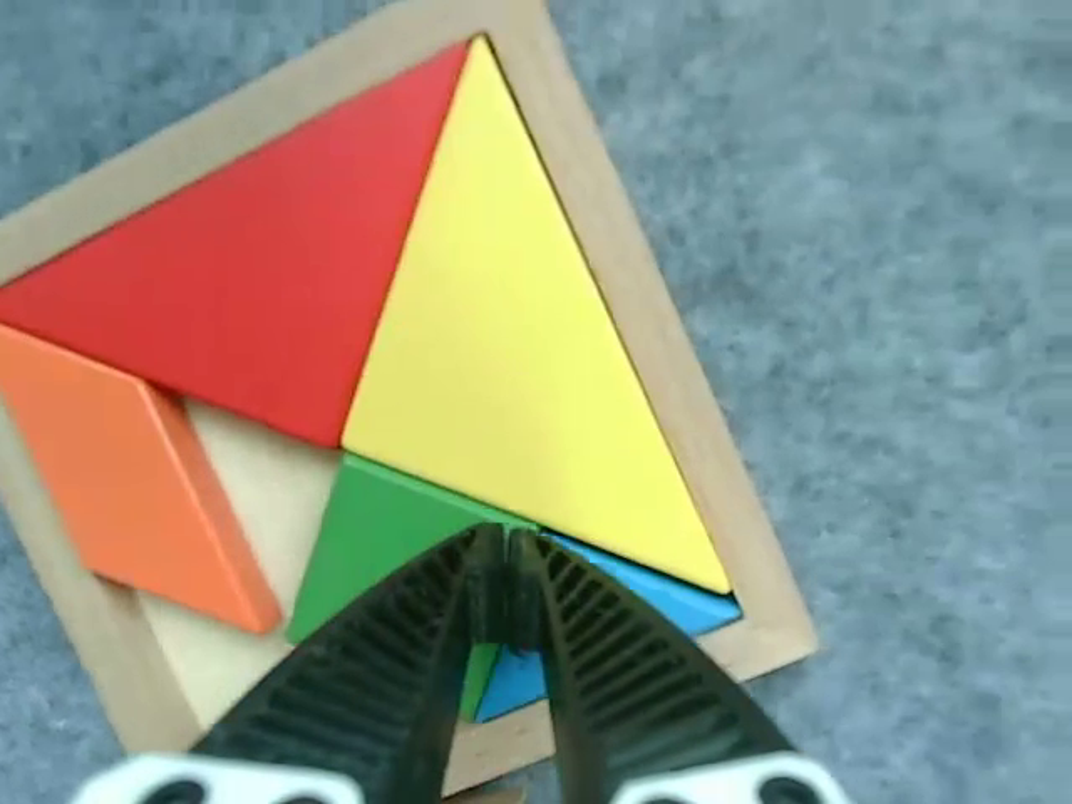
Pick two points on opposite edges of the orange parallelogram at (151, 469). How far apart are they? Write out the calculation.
Actual span ~ 2.7 cm
Edges: (61, 515), (202, 444)
Span in pixels = sqrt((202 - 61)**2 + (515 - 444)**2) = 158 px
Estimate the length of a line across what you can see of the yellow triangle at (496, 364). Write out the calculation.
Actual span ~ 4.8 cm
Edges: (342, 434), (608, 314)
Span in pixels = sqrt((608 - 342)**2 + (434 - 314)**2) = 292 px
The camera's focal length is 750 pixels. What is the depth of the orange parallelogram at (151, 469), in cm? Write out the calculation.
Distance = focal length * actual span / span in pixels = 750 * 2.7 / 158 = 12.8 cm
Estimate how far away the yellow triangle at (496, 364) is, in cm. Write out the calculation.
Distance = focal length * actual span / span in pixels = 750 * 4.8 / 292 = 12.3 cm
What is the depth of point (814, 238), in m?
0.124
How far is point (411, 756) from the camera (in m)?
0.082
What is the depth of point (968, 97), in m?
0.119
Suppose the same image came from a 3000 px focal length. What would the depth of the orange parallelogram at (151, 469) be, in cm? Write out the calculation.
Distance = focal length * actual span / span in pixels = 3000 * 2.7 / 158 = 51.3 cm
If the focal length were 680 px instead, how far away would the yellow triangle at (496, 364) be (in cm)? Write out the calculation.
Distance = focal length * actual span / span in pixels = 680 * 4.8 / 292 = 11.2 cm
